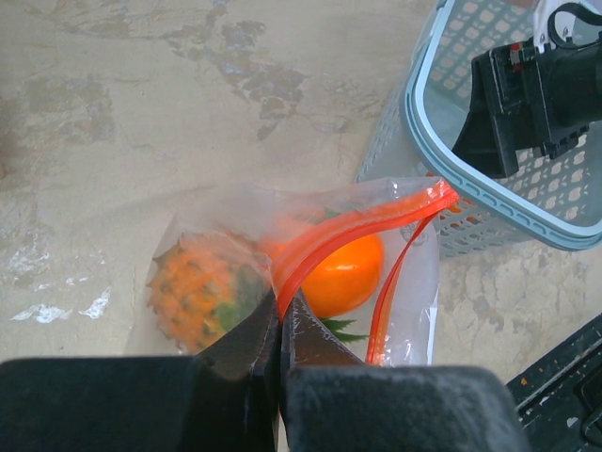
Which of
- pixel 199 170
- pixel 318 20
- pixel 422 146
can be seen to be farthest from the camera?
pixel 318 20

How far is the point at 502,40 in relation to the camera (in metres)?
0.428

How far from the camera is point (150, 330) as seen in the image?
0.317 meters

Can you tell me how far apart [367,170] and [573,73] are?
18.5 centimetres

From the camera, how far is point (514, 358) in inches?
16.63

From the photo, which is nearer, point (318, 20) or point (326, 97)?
point (326, 97)

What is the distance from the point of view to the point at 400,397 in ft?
0.101

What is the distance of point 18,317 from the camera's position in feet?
0.971

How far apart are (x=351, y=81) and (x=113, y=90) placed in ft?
0.935

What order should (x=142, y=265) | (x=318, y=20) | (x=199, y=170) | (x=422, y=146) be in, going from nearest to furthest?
(x=422, y=146) → (x=142, y=265) → (x=199, y=170) → (x=318, y=20)

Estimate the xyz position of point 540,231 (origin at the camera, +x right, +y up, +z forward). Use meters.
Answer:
(0.175, -0.001, 0.269)

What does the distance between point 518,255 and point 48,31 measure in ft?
1.982

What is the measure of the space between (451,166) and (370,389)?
0.813 feet

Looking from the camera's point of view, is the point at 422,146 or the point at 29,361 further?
the point at 422,146

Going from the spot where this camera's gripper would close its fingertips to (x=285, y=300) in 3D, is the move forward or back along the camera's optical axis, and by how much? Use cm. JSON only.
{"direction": "back", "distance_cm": 2.7}

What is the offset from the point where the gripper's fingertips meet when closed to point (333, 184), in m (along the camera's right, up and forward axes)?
(0.040, 0.077, 0.274)

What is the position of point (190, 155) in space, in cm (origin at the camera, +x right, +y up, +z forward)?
(-12.1, 7.7, 38.3)

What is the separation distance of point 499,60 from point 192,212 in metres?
0.298

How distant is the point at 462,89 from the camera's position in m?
0.495

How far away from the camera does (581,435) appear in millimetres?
411

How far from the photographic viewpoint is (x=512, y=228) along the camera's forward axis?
29.8cm

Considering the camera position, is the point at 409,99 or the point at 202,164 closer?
the point at 409,99

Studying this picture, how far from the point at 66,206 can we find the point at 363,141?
32.8 cm

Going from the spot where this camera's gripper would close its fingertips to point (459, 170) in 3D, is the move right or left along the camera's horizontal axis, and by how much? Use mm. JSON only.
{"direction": "right", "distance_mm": 115}

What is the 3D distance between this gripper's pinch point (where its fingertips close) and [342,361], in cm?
11.7

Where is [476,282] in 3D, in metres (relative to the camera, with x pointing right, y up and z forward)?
(0.206, -0.065, 0.439)

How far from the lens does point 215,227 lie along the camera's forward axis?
1.183 ft
